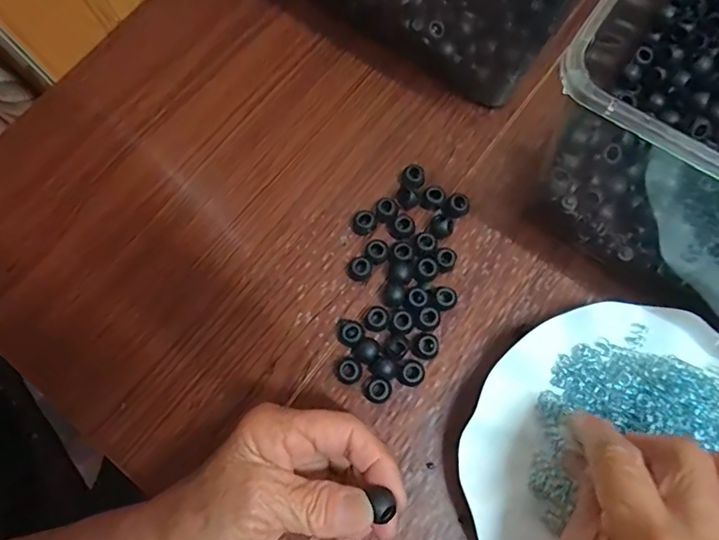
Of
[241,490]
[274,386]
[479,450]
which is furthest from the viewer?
[274,386]

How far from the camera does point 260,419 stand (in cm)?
23.2

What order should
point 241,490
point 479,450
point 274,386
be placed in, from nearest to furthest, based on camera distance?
point 241,490, point 479,450, point 274,386

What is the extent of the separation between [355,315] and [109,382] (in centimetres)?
16.0

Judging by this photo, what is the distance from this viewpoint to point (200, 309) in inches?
12.13

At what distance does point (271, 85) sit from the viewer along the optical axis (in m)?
0.352

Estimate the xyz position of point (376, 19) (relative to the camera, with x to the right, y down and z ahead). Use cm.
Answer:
(1.2, -16.9, 32.4)

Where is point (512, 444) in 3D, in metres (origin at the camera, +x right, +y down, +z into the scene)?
(0.087, 0.099, 0.273)

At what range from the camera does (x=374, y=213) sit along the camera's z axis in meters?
0.309

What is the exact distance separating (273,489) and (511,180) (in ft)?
0.789

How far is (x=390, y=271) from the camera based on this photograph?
30.5cm

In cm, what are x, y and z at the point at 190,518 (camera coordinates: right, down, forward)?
(-7.6, 11.1, 21.5)

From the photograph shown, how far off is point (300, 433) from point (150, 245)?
0.176 meters

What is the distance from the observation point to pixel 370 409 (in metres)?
0.287

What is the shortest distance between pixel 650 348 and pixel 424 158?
18.1 centimetres

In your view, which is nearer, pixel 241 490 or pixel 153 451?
pixel 241 490

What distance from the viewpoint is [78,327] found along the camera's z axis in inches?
12.39

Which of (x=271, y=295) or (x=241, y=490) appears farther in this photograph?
(x=271, y=295)

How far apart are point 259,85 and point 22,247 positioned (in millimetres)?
197

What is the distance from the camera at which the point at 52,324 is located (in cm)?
31.4

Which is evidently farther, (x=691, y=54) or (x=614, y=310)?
(x=691, y=54)

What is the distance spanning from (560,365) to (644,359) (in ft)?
0.153

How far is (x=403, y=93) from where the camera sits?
34.1 cm
